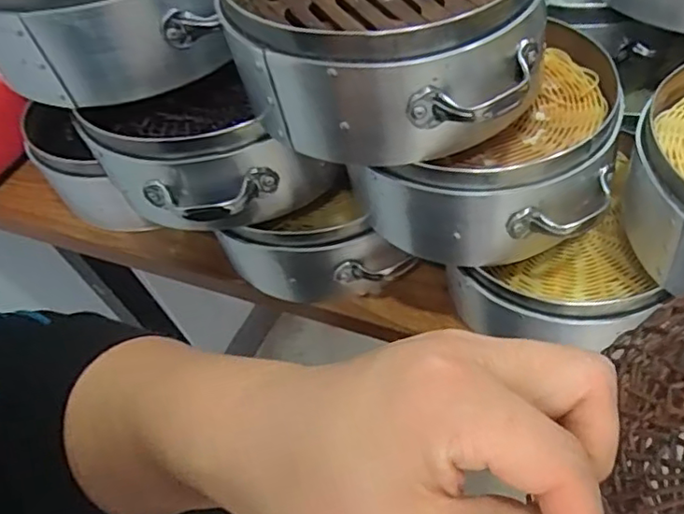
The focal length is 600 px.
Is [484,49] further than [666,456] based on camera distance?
Yes

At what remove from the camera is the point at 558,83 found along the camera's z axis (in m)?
0.41

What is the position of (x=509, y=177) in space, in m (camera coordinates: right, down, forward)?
(0.099, -0.047, 0.335)

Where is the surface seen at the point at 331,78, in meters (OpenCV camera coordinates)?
(-0.003, -0.090, 0.309)

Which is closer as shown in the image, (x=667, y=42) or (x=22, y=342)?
(x=22, y=342)

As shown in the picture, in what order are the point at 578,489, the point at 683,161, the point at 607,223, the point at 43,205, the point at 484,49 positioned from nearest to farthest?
1. the point at 578,489
2. the point at 484,49
3. the point at 683,161
4. the point at 607,223
5. the point at 43,205

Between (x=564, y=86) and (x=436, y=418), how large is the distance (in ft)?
1.09

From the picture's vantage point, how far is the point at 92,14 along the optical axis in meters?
0.40

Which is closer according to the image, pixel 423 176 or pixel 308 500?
pixel 308 500

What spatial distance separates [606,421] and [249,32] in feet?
0.86

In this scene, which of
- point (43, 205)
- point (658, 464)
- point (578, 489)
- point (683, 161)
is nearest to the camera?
point (578, 489)

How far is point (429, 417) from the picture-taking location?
0.16 metres

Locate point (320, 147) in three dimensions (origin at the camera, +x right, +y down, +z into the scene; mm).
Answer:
(-9, -63, 351)

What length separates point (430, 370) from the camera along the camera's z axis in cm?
16.1

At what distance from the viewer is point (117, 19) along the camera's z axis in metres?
0.40

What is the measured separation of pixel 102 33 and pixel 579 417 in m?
0.37

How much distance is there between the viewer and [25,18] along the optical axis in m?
0.39

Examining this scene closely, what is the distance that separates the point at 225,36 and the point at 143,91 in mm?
65

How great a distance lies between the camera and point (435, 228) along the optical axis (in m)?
0.38

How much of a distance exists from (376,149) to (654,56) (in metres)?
0.28

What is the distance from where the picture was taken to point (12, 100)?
2.104 feet

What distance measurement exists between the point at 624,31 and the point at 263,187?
30.4 cm

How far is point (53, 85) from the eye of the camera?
1.406 ft
